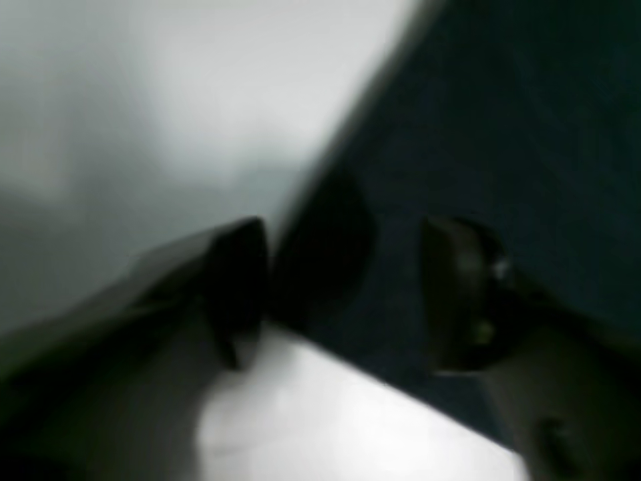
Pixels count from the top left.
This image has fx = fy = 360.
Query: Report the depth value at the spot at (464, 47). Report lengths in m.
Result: 0.155 metres
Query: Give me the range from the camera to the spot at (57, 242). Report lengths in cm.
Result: 10.6 centimetres
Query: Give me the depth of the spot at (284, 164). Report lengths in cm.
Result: 12.6 centimetres
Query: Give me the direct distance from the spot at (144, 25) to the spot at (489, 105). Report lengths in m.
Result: 0.137 metres
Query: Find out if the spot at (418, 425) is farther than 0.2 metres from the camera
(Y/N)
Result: N
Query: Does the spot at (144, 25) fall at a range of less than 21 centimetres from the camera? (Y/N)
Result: Y
